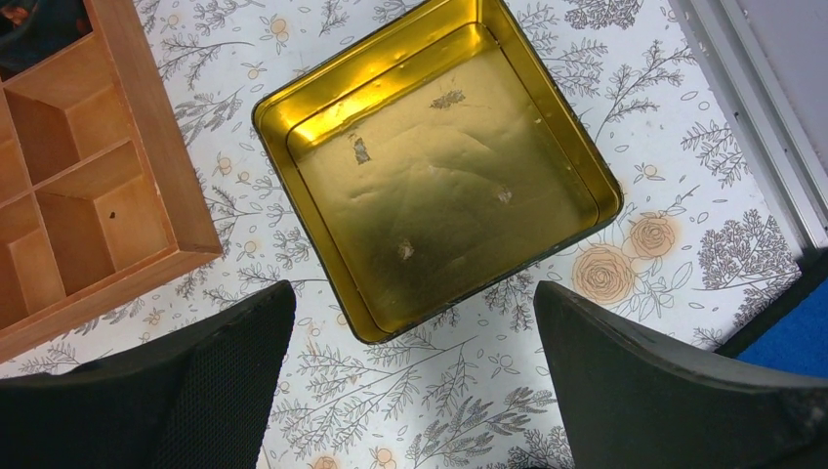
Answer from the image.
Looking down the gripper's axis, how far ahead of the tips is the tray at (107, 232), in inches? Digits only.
5.2
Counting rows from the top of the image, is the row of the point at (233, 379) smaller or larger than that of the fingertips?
larger
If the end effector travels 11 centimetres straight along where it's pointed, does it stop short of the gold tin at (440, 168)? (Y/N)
Y
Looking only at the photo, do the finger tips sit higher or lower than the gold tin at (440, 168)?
lower
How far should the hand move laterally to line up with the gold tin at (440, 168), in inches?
right: 0.7
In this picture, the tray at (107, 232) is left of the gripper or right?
left
